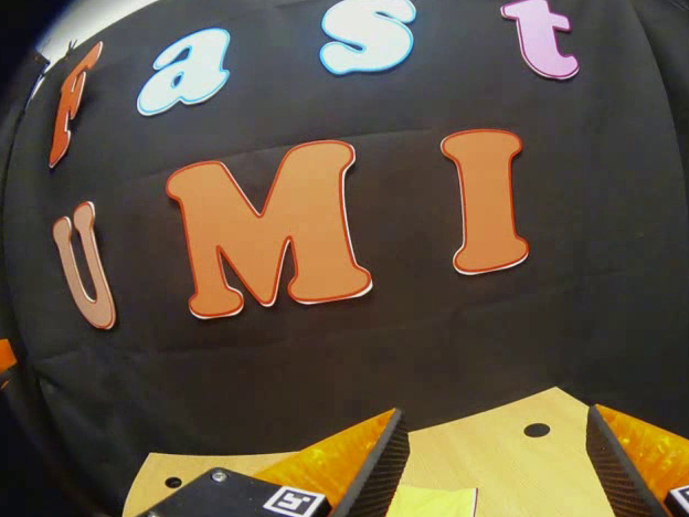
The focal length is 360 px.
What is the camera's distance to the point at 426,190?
593 millimetres

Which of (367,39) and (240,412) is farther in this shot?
(240,412)

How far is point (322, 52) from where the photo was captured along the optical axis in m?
0.551

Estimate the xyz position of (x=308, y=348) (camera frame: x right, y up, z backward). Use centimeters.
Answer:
(-7.4, -18.1, -63.8)

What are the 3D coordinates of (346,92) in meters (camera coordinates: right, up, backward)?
(-0.021, 0.319, -0.562)

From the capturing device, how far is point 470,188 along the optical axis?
59.3 cm

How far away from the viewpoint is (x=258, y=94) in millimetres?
562

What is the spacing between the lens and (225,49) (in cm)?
55.4

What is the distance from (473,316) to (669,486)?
2.035ft

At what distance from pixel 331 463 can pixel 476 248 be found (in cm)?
57.4

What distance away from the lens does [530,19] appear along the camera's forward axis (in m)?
0.535

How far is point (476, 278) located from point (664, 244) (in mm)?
527

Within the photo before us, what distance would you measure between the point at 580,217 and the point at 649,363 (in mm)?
551

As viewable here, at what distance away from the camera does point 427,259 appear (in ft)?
2.015

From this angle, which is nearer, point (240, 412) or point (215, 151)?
point (215, 151)

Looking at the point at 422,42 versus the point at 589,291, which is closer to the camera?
the point at 422,42

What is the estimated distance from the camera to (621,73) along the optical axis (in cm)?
54.4

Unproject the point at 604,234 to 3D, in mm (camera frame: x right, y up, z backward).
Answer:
(553, 62, -618)

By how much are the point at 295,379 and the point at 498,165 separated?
0.594 m

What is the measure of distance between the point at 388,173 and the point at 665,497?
59.1cm

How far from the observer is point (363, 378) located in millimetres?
658
